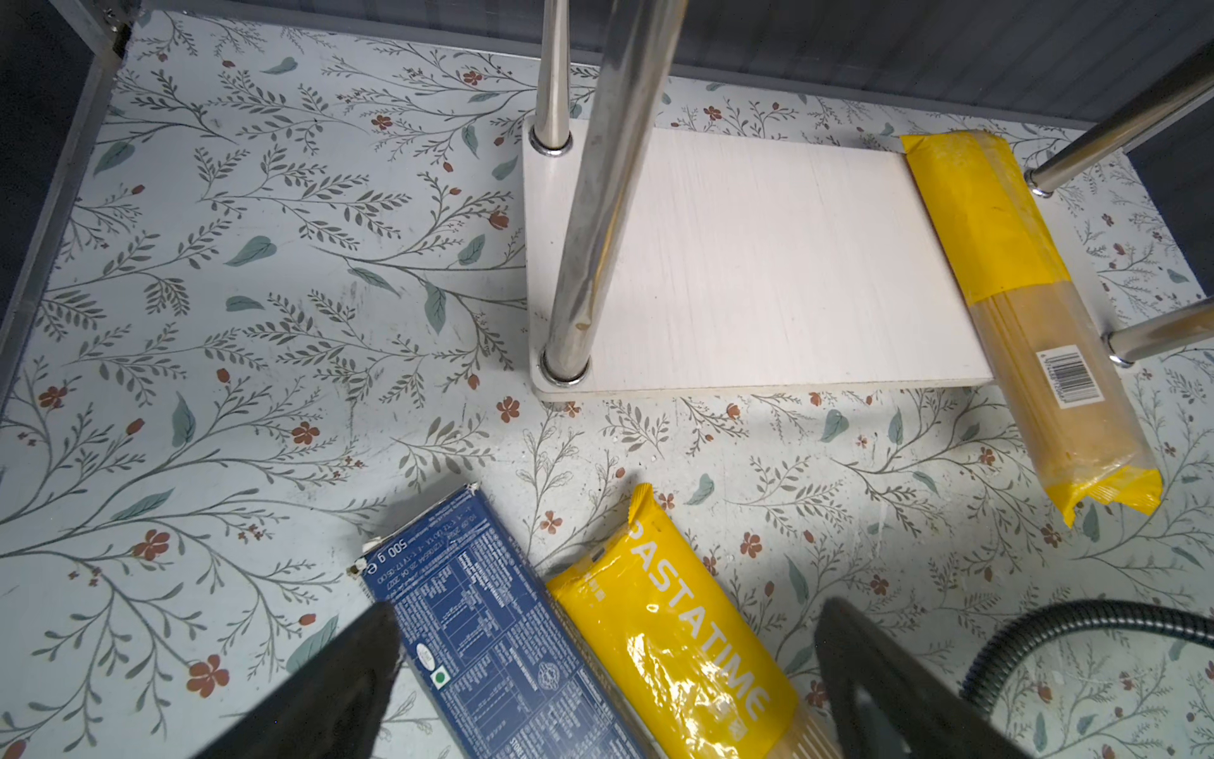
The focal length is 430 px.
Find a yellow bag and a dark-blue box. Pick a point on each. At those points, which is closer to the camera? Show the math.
Yellow bag: at (697, 675), depth ≈ 25.2 cm
Dark-blue box: at (520, 697), depth ≈ 22.8 cm
Depths: 22.8 < 25.2
Closer to the camera: dark-blue box
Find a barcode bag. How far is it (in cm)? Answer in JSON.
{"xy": [1056, 375], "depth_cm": 29.3}
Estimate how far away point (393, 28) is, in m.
0.398
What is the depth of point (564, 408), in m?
0.314
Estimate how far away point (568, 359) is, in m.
0.230
